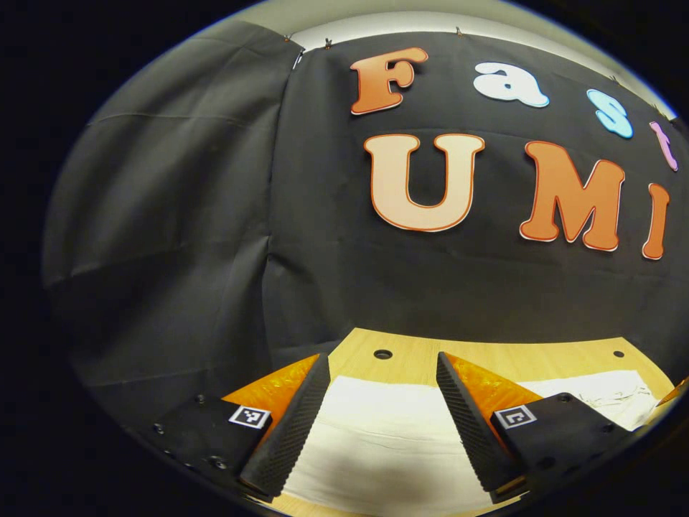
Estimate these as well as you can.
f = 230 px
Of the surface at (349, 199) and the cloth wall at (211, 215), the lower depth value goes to the cloth wall at (211, 215).
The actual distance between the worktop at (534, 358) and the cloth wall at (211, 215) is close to 114 centimetres.
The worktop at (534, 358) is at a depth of 48 centimetres.
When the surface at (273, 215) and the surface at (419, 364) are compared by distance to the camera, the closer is the surface at (419, 364).
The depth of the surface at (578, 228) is 39 centimetres.
